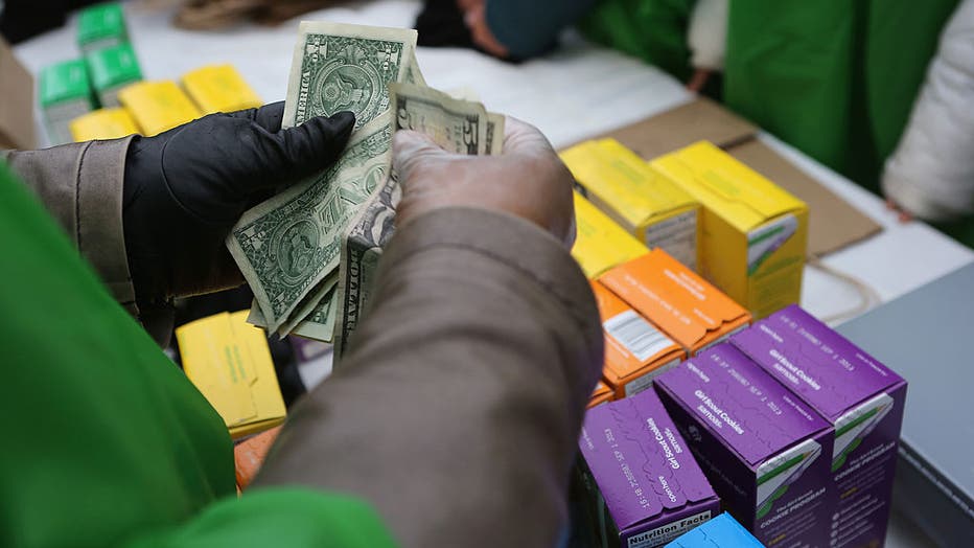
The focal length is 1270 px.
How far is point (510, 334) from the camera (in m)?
0.658
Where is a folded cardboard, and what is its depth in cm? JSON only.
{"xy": [758, 157], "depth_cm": 141.0}
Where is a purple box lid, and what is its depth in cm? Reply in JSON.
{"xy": [814, 362], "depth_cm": 93.3}
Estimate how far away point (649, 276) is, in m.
1.082
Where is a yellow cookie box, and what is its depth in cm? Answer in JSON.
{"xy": [743, 227], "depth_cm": 110.2}
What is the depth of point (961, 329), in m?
1.024
